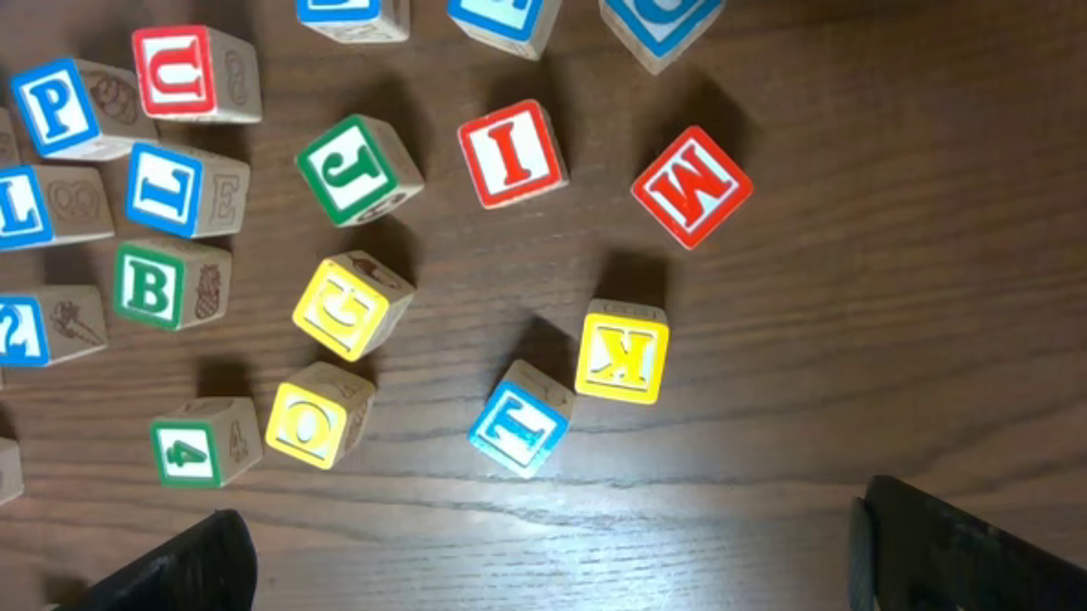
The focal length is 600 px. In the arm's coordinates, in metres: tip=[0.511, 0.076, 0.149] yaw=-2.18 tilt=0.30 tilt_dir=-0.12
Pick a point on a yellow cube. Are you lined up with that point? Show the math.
Yellow cube: at (627, 331)
Going straight down, the gripper lands at: (588, 366)
Gap right in the image ≈ 0.012 m
Gap up in the image ≈ 0.014 m
Image right, in the arm's axes = (cos(yaw), sin(yaw)) = (cos(-2.18), sin(-2.18)) = (-0.572, -0.820)
Image up, in the arm's axes = (-sin(yaw), cos(yaw)) = (0.820, -0.572)
Move = gap right × image right + gap up × image up = 0.012 × (-0.572, -0.820) + 0.014 × (0.820, -0.572) = (0.005, -0.018) m
Target = tip + move = (0.511, 0.076) + (0.005, -0.018) = (0.516, 0.058) m
Distance to move = √(0.005² + (-0.018)²) = 0.019 m
Lined up (within 0.02 m)? 0.019 < 0.02, so yes
